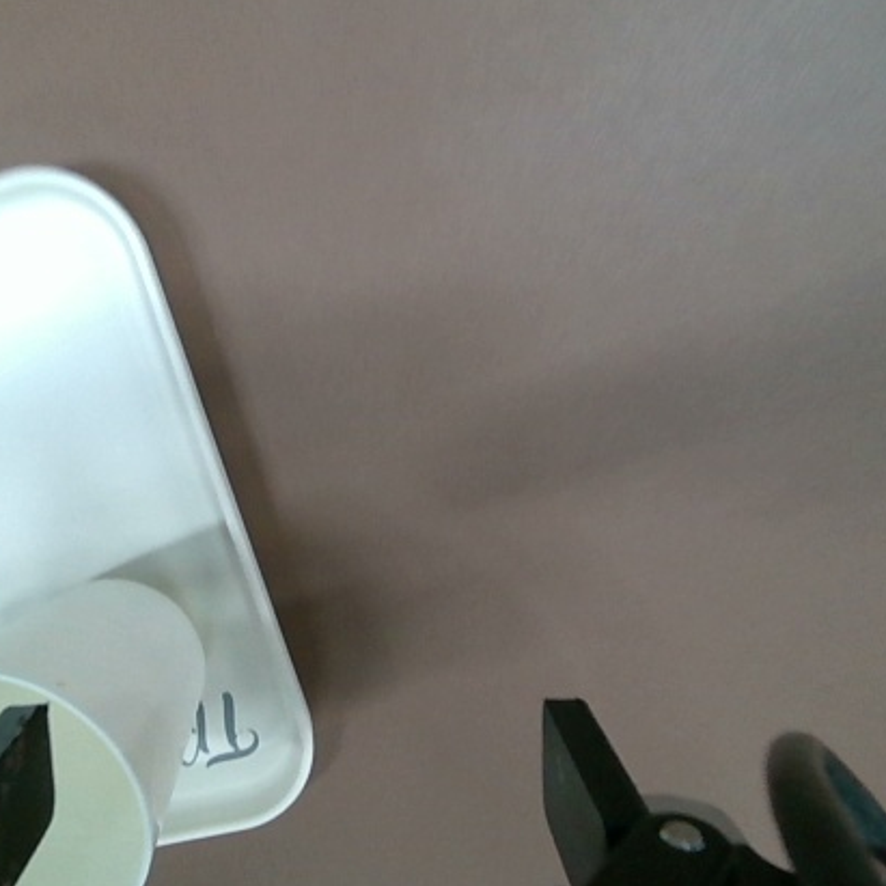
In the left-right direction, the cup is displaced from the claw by 0.055 m to the left.
